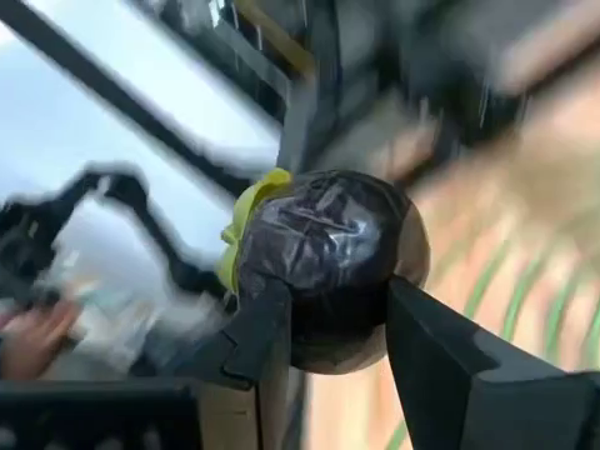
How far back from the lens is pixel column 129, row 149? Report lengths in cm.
298.4 centimeters
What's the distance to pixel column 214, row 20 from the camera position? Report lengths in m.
3.366 meters
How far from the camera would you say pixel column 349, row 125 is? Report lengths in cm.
98.8 centimeters
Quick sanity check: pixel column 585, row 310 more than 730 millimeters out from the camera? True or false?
false
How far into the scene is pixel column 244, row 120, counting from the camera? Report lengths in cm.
357.7 centimeters
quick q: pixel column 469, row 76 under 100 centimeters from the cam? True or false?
true
